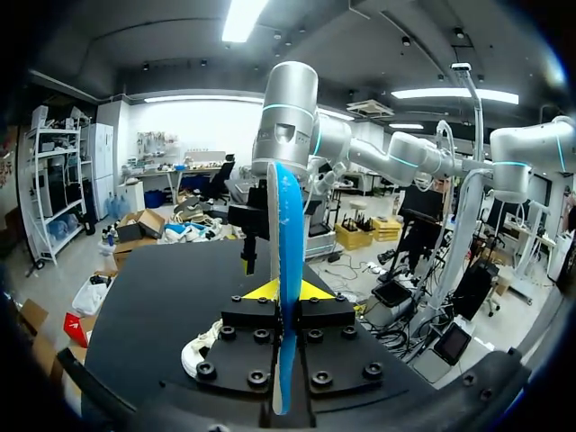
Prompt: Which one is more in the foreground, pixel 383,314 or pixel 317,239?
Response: Closer: pixel 383,314

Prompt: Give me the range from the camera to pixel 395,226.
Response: Roughly 8.8 feet.

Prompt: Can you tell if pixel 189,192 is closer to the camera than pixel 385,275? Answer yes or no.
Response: no

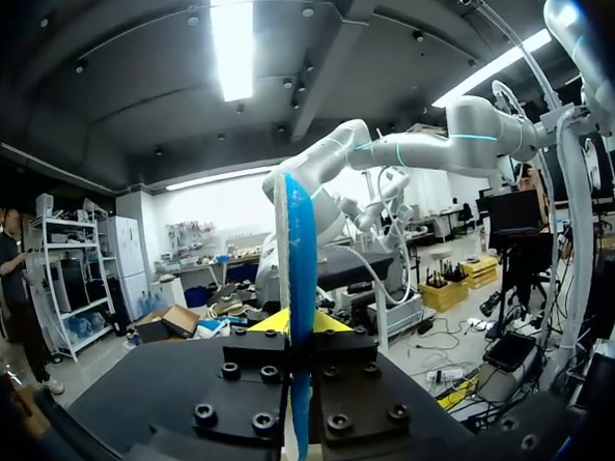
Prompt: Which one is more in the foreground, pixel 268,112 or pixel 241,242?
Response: Closer: pixel 268,112

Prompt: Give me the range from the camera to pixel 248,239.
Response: Roughly 15.1 feet.

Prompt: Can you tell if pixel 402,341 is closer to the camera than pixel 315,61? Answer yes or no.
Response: yes

